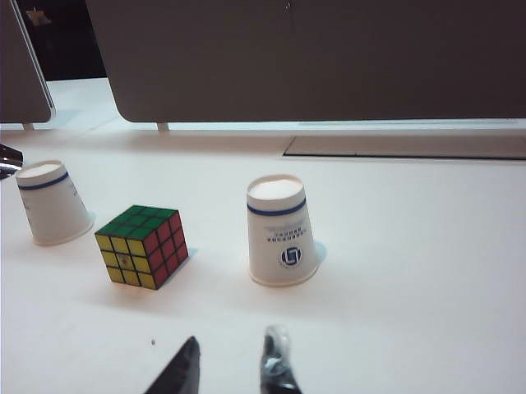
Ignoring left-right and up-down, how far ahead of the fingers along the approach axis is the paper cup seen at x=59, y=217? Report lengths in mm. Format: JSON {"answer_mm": 302}
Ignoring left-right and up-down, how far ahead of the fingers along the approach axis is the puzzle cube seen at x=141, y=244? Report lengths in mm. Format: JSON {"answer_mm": 201}
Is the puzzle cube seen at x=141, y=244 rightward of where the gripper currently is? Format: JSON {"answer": false}
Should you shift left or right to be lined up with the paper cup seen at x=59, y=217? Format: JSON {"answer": "left"}
